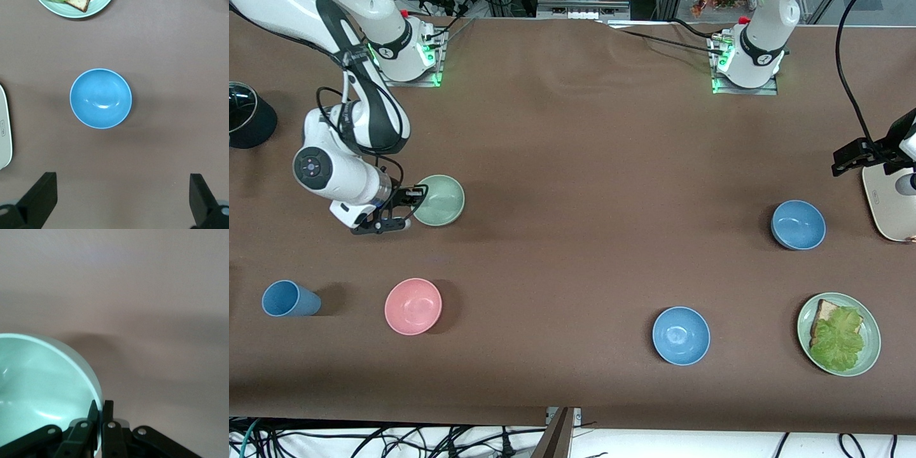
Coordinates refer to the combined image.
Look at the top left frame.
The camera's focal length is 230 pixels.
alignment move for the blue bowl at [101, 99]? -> left by 7.9cm and up by 1.6cm
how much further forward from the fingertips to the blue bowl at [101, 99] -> 37.4cm
